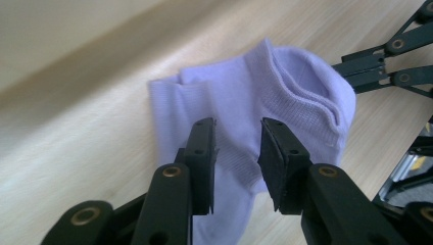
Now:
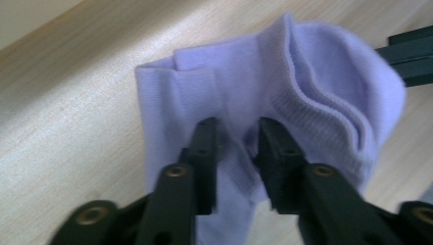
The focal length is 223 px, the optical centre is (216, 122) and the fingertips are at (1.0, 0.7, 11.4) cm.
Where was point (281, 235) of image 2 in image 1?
[271, 225]
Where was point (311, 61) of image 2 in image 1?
[289, 73]
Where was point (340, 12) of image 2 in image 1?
[305, 40]
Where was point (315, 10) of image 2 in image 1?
[286, 38]
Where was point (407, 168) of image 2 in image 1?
[369, 165]
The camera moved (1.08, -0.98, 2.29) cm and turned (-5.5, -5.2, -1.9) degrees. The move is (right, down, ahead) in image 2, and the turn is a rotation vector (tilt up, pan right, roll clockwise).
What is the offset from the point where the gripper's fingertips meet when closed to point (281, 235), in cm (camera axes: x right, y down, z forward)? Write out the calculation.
In image 1: (271, 225)
Lens distortion: small
Without the rotation = (271, 225) rotated by (5.5, 5.2, 1.9) degrees = (287, 204)
Parallax in y = 204 - 235 = -31 px
Pixels from centre = 204 - 122 = 82 px
Depth = (focal length * move down - pixels from centre * move ahead) / parallax = (223 * (-0.98) - 82 * 2.29) / (-31) = (-218.54 - 187.78) / (-31) = -406.32 / (-31) = 13.1 cm
Right of the camera = (x - centre x) * depth / focal length = (281 - 216) * 13.1 / 223 = 3.8 cm
Down from the camera = (y - centre y) * depth / focal length = (235 - 122) * 13.1 / 223 = 6.6 cm
Offset = (right, down, depth) - fingertips = (3.8, 6.6, 13.1) - (1.0, 0.7, 11.4) = (2.8, 5.9, 1.7) cm
Between the fingers? no
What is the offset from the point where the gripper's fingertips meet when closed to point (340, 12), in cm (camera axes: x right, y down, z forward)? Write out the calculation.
In image 1: (305, 40)
Lens distortion: small
Without the rotation = (305, 40) rotated by (5.5, 5.2, 1.9) degrees = (337, 14)
Parallax in x = 337 - 340 = -3 px, too small to triangulate
Estimated depth ≈ 13.1 cm
Right of the camera ≈ 7.4 cm
Down from the camera ≈ -6.6 cm
Offset = (right, down, depth) - fingertips = (7.4, -6.6, 13.1) - (1.0, 0.7, 11.4) = (6.4, -7.3, 1.7) cm
Between the fingers? no
